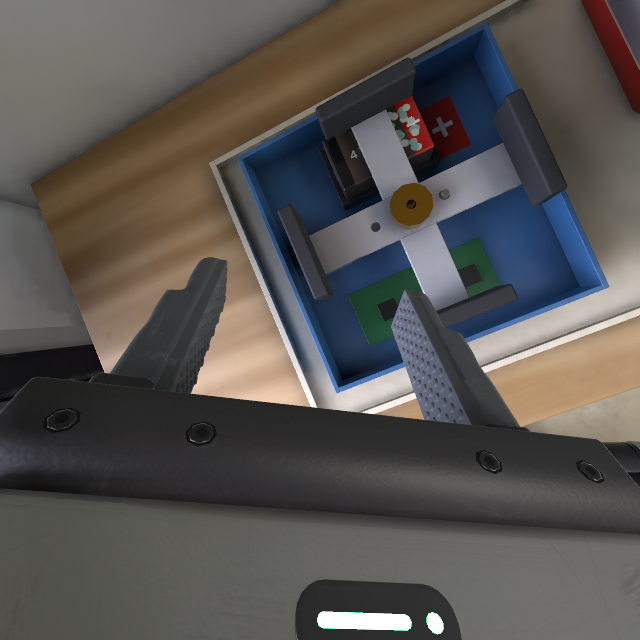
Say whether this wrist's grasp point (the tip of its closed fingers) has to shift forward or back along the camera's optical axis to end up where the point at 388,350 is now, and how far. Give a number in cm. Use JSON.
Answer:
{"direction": "forward", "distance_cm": 16.6}

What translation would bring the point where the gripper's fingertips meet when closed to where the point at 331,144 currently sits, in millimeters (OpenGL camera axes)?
(11, 130, -133)

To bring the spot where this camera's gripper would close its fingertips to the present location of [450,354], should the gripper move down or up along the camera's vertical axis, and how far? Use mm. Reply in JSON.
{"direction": "down", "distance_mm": 22}

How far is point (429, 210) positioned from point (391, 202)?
27mm

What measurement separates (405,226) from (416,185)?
0.028 m

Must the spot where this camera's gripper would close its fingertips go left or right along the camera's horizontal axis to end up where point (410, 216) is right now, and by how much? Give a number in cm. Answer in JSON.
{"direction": "right", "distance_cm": 6.5}

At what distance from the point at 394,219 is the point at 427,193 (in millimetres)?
28

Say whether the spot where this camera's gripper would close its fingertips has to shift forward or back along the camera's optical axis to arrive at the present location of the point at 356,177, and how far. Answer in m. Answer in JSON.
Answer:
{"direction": "forward", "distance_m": 0.130}

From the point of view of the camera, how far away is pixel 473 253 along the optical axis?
301 millimetres

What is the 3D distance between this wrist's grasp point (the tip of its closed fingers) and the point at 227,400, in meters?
0.093

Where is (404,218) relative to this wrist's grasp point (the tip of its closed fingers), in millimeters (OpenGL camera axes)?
(61, 61, -98)

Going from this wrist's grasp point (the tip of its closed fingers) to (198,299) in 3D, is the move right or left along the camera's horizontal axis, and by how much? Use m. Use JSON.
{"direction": "left", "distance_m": 0.036}

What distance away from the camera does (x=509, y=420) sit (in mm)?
94

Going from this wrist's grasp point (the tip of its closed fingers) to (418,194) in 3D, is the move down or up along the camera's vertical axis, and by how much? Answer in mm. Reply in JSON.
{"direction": "up", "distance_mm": 77}

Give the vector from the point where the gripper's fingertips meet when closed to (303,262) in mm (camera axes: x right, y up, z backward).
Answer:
(-9, 30, -99)

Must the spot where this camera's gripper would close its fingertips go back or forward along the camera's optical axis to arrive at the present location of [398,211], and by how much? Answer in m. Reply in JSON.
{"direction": "forward", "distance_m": 0.098}

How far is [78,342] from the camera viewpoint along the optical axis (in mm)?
551

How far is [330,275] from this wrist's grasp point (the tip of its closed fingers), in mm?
176

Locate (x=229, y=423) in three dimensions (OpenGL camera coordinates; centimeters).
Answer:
(-1.5, -1.7, -6.0)

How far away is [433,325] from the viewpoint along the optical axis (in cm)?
12.9
